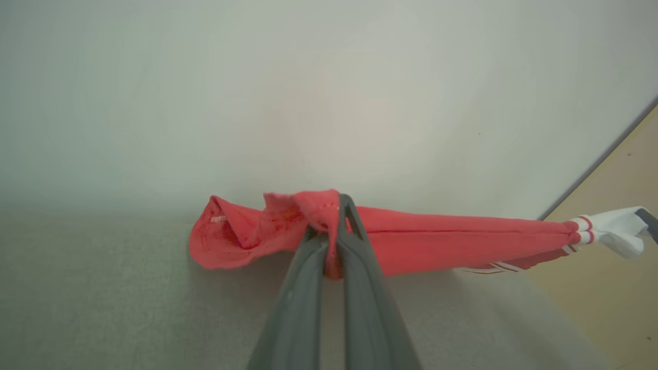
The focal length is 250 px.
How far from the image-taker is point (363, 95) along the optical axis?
0.428 metres

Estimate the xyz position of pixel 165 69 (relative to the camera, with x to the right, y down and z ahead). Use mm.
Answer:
(-204, -157, 297)

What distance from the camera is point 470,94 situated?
526 millimetres

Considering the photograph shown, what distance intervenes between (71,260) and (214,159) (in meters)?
0.211

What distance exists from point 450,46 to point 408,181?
285 mm

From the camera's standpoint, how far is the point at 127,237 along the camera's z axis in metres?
0.254

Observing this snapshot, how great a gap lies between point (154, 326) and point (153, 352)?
0.073ft

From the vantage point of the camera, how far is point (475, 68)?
49.1 centimetres

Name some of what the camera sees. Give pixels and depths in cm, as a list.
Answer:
- pale wall (329, 92): 40.1 cm

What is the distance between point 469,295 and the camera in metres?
0.447

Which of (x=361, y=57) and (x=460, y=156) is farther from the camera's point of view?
(x=460, y=156)

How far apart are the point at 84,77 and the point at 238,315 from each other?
0.318 metres

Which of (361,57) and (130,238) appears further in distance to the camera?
(361,57)

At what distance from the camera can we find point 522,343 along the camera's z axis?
0.394 metres

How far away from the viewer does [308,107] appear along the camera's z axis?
0.400m

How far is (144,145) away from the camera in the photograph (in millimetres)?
331

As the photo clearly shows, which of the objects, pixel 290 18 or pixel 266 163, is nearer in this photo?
pixel 290 18

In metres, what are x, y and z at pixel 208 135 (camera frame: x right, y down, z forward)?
(-0.179, -0.090, 0.361)
